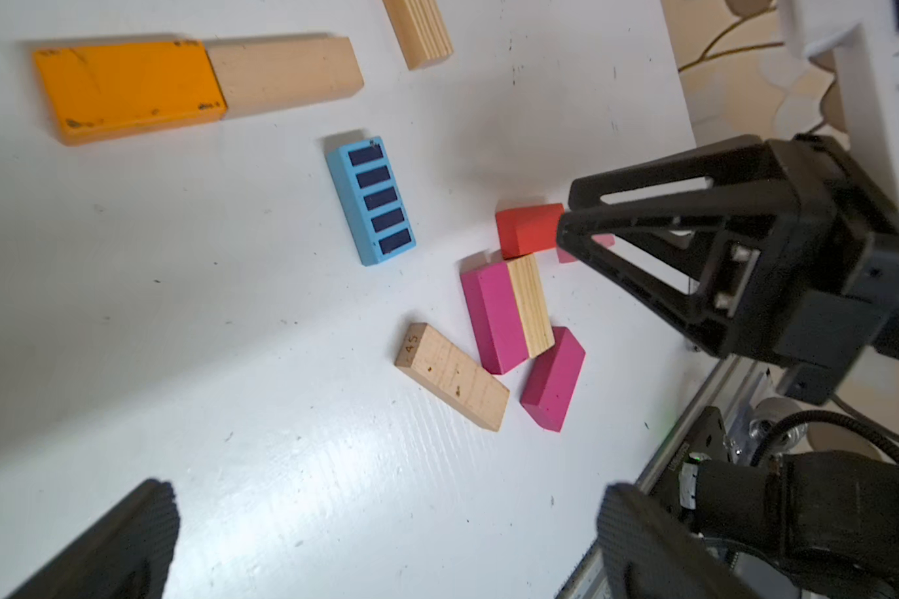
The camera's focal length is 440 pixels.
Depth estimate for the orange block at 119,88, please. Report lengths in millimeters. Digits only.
159

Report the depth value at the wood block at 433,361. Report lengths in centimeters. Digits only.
22.7

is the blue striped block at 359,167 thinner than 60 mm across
Yes.

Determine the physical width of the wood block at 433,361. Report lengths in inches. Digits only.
1.1

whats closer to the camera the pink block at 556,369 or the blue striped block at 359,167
blue striped block

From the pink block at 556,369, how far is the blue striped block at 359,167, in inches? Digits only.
7.1

